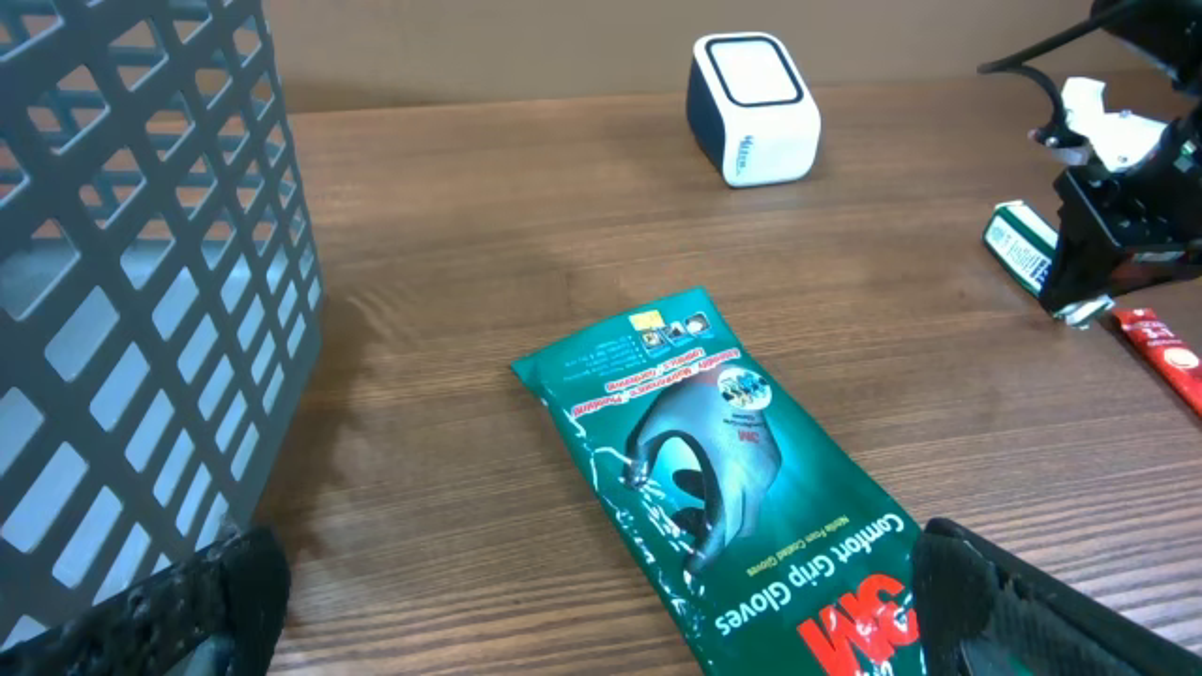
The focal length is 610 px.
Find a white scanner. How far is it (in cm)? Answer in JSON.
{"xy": [757, 107], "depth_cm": 49.9}
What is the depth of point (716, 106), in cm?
50.3
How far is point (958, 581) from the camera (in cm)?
8.2
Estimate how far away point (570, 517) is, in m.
0.309
